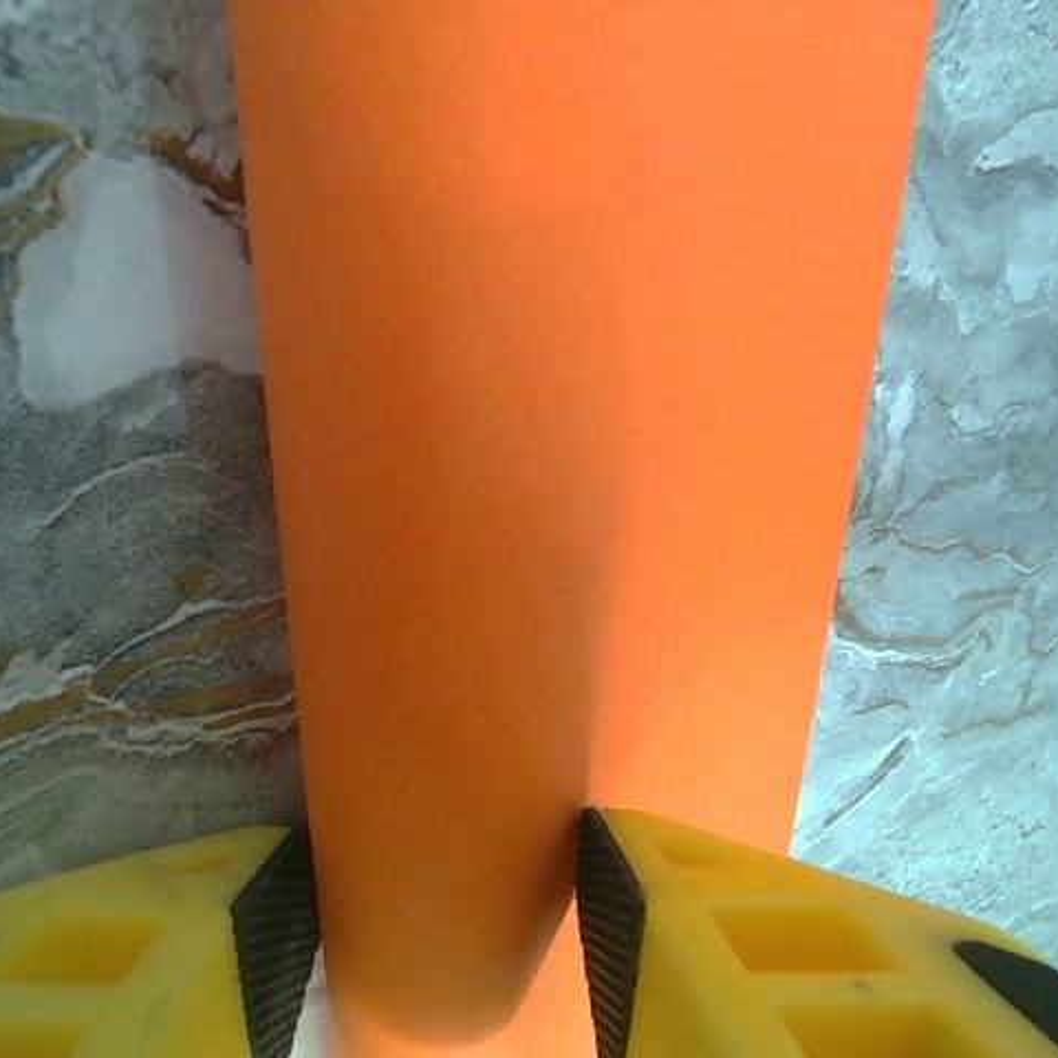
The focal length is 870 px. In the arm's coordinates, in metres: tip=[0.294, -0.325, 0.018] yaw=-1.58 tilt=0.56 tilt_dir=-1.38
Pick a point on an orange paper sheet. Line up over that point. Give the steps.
Orange paper sheet: pixel (574, 243)
Going straight down, the gripper lands at: (437, 855)
Offset right in the picture ~ 0.010 m
Offset up in the picture ~ 0.062 m
Picture right, in the arm's axes = (cos(yaw), sin(yaw)) = (cos(-1.58), sin(-1.58)) = (-0.009, -1.000)
Picture up, in the arm's axes = (-sin(yaw), cos(yaw)) = (1.000, -0.009)
Move = offset right * picture right + offset up * picture up = 0.010 * (-0.009, -1.000) + 0.062 * (1.000, -0.009) = (0.062, -0.011) m
Goal = tip + move = (0.294, -0.325) + (0.062, -0.011) = (0.356, -0.336) m
Distance to move = sqrt(0.062**2 + (-0.011)**2) = 0.063 m
Lined up before the move (within 0.02 m)? 0.063 >= 0.02, so no
